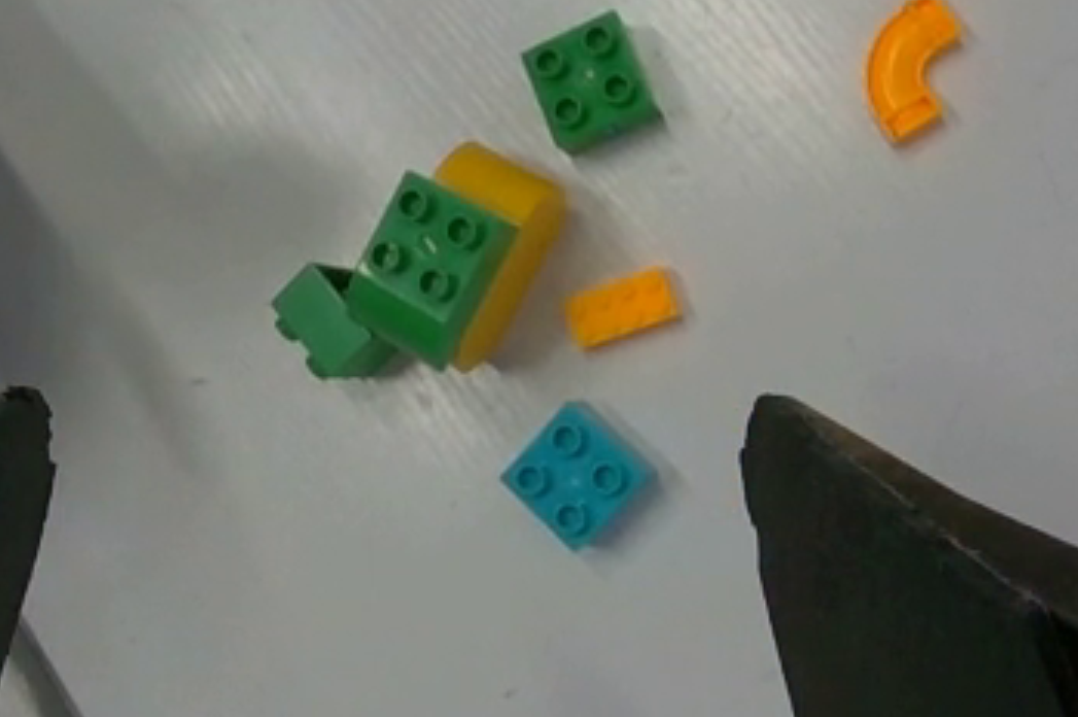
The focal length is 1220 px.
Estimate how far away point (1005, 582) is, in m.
0.087
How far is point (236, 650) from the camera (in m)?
0.407
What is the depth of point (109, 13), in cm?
44.4
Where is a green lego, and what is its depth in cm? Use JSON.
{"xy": [585, 75], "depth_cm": 36.1}
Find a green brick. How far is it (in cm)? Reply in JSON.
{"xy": [310, 310], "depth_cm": 37.3}
